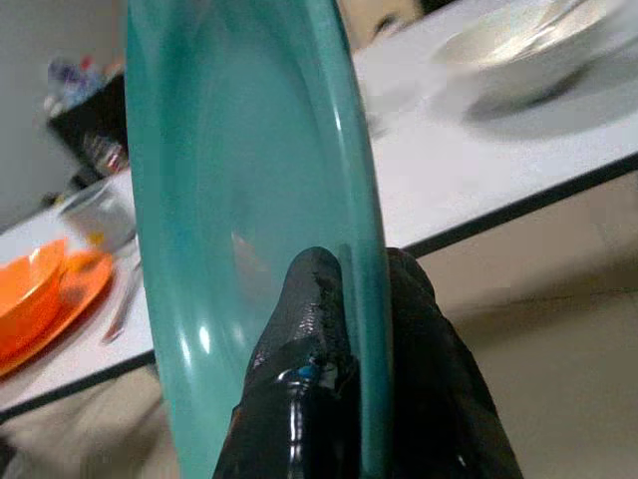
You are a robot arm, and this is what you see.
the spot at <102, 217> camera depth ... 54.6 cm
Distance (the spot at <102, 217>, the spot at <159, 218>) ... 40.4 cm
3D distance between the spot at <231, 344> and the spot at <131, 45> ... 13.0 cm
